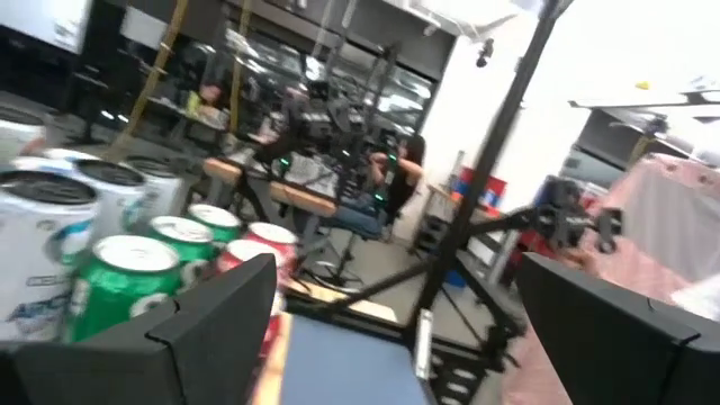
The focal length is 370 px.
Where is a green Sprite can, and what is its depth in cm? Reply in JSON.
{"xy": [178, 231], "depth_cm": 33.1}
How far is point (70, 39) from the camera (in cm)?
374.3
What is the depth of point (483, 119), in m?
5.488
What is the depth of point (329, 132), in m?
0.781
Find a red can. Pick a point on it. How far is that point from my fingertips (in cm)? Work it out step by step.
Where the fingertips would meet: at (397, 270), depth ≈ 11.0 cm
Red can: at (266, 232), depth ≈ 41.6 cm
Ahead = object depth - fingertip depth = 41.6 - 11.0 = 30.6 cm
Right of the fingertips ≈ -12.1 cm
Down from the fingertips ≈ 1.0 cm
Distance = √(ahead² + right² + down²) = √(30.6² + (-12.1)² + 1.0²) = 32.9 cm
